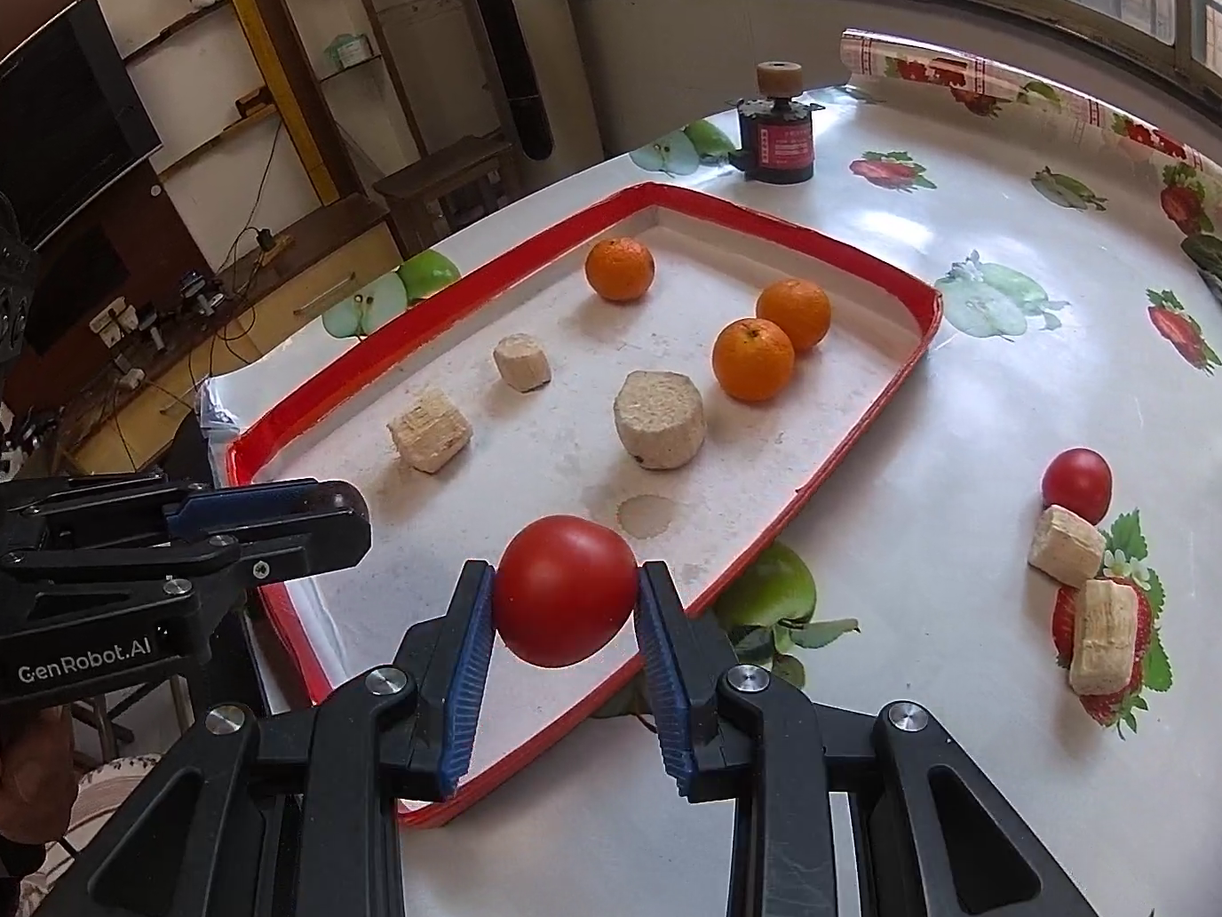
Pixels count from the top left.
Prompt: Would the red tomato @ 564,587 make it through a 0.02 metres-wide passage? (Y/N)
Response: N.

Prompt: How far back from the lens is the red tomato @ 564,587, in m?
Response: That's 0.109 metres.

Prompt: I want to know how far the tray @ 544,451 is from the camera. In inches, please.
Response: It's roughly 9.1 inches from the lens.

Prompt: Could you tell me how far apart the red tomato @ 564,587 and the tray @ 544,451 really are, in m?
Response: Just about 0.125 metres.

